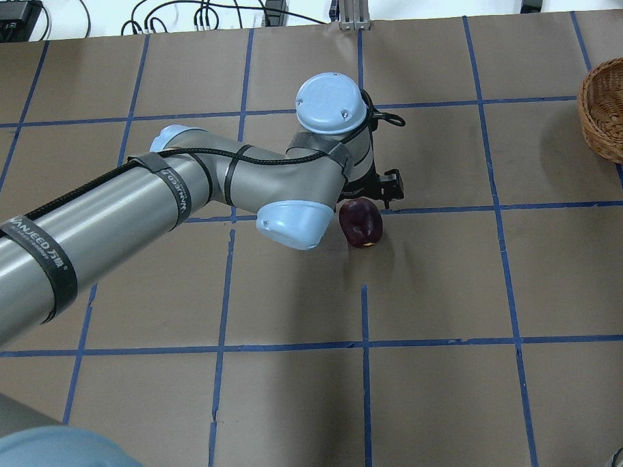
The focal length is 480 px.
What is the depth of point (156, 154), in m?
0.490
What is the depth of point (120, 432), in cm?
74.8
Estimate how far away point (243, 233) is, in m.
0.877
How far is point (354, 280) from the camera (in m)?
0.832
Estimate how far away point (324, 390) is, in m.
0.760
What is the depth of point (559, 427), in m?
0.720
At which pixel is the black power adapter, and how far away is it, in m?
(532, 1), 1.151 m
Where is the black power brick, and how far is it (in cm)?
(11, 20), 122.7 cm
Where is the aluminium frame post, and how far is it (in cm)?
(354, 15), 103.0 cm
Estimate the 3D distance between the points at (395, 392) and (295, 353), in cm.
17.3
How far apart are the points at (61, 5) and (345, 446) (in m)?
1.322
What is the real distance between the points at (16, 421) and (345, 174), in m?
0.386
